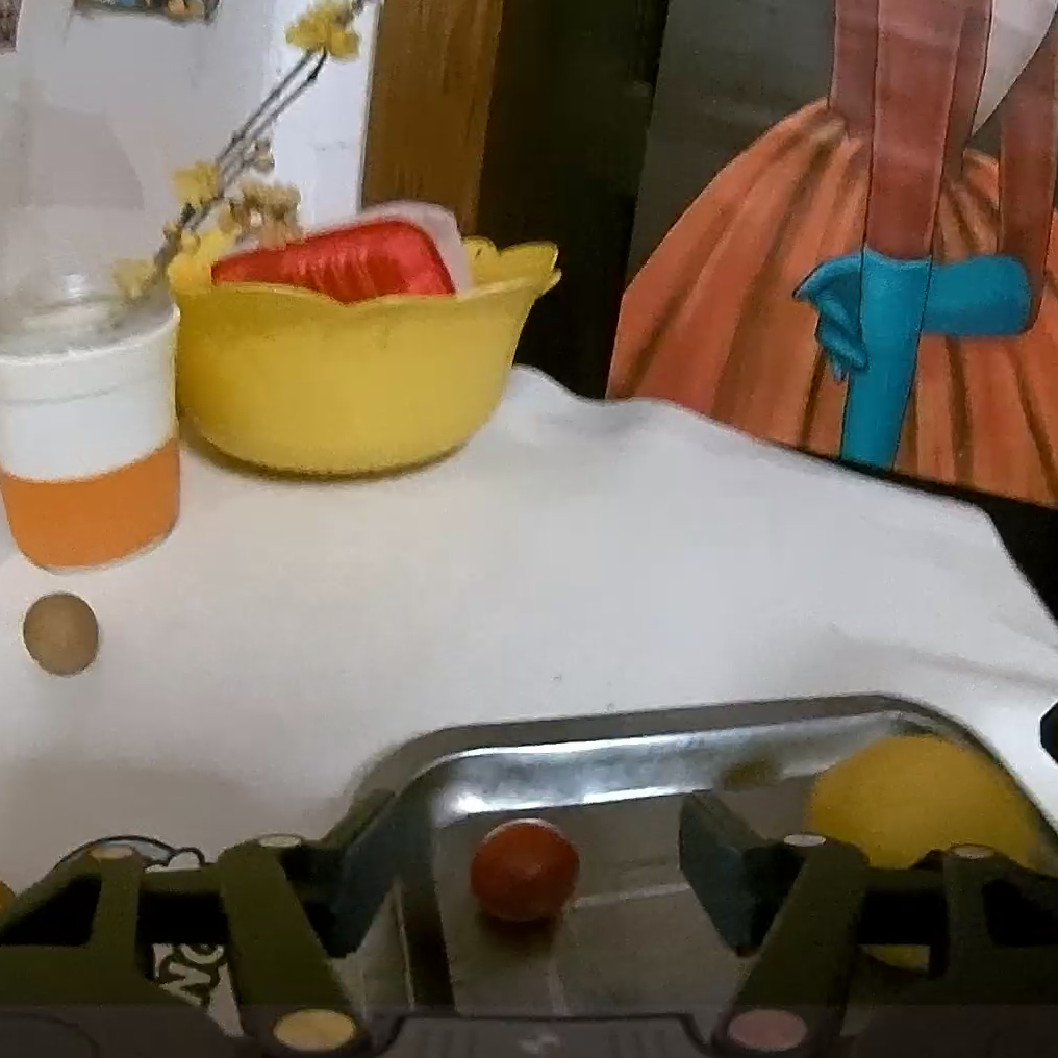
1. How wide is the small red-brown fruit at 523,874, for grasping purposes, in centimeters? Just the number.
2.6
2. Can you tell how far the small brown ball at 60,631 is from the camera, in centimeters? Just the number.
21.4
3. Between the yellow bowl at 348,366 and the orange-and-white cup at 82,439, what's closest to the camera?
orange-and-white cup
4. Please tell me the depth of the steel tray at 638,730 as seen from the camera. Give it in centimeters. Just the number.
22.0
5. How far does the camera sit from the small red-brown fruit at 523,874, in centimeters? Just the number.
17.0
